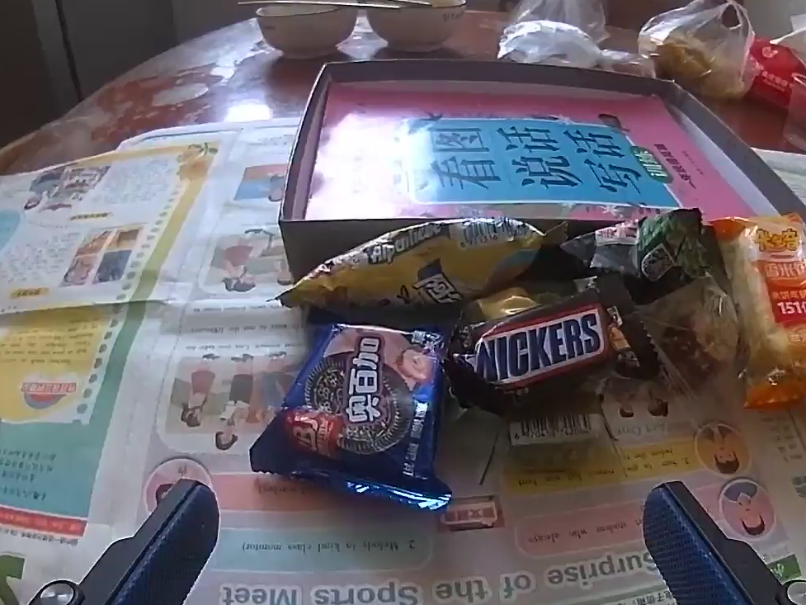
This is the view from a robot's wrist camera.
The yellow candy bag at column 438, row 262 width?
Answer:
0.031 m
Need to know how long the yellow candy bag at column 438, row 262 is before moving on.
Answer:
0.086 m
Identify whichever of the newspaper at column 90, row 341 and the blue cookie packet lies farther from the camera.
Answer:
The newspaper
